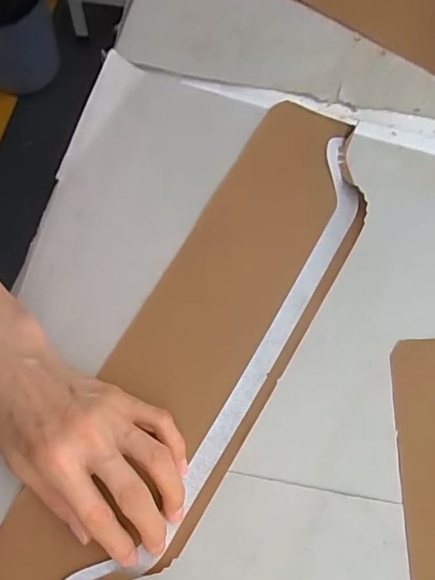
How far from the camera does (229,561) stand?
24.8 cm

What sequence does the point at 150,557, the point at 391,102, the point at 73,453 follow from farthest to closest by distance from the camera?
the point at 391,102 → the point at 150,557 → the point at 73,453

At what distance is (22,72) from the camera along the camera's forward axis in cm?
144.9

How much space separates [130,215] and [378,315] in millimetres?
196

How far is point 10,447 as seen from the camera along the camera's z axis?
0.777 feet

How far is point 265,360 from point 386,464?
0.103 meters

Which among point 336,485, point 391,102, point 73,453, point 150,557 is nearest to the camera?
point 73,453

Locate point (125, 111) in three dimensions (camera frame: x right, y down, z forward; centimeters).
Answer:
(-7.6, -13.3, 40.3)

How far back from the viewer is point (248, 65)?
42.1 cm

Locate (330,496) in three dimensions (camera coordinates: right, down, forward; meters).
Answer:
(0.073, 0.133, 0.272)

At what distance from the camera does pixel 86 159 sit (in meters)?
0.375

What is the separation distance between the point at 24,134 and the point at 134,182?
1255 millimetres

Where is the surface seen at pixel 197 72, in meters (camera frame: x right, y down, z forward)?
(-0.019, -0.163, 0.418)

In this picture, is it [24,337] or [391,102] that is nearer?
[24,337]

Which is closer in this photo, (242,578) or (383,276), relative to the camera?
(242,578)

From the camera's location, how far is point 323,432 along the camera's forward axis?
29.1 cm

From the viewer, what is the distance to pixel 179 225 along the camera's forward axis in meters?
0.359

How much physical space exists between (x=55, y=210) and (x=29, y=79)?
1311 millimetres

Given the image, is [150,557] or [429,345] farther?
[429,345]

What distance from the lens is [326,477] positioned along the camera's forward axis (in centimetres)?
27.7

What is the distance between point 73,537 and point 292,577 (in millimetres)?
137

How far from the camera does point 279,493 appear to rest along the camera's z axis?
27.0 centimetres

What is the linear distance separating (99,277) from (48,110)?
52.51 inches
